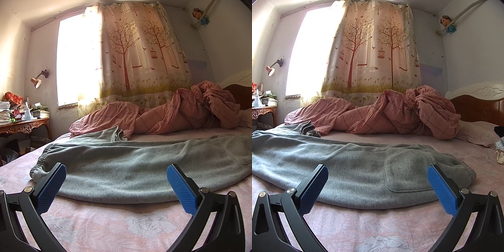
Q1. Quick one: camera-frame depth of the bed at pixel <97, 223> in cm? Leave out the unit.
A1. 14.7

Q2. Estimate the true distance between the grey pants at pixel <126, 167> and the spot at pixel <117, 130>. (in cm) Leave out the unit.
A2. 27.4

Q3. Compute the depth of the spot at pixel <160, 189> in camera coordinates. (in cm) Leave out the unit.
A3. 21.9

